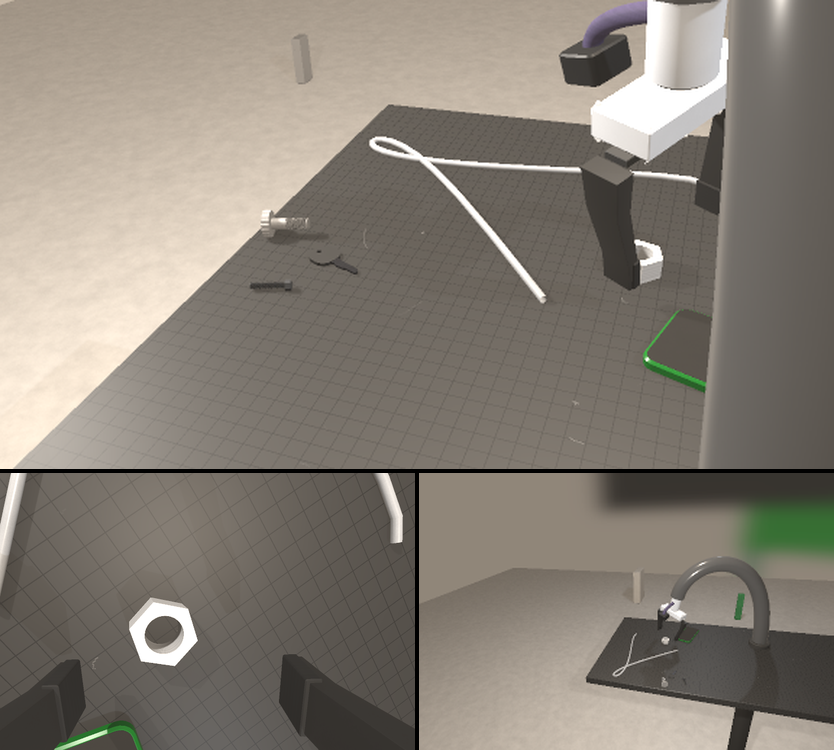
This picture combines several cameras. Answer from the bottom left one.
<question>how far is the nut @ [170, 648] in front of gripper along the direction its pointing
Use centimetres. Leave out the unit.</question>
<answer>2.2</answer>
